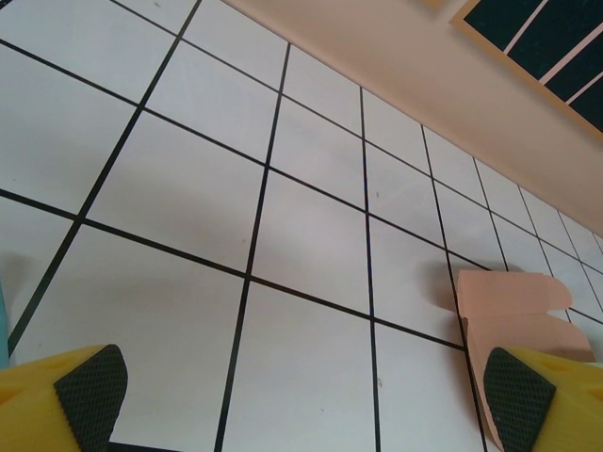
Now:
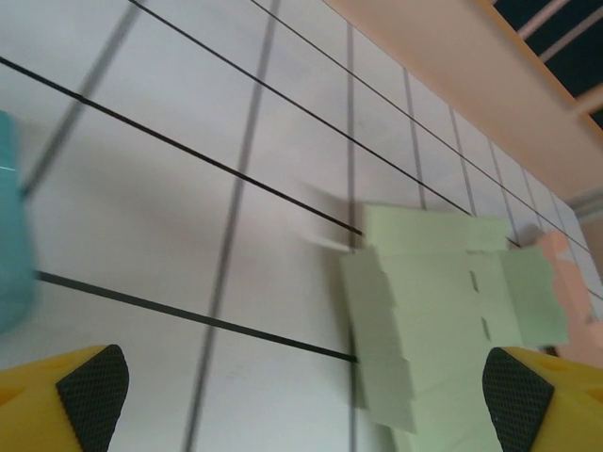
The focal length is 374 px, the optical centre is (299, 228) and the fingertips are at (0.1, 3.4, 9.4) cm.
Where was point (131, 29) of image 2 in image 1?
[131, 130]
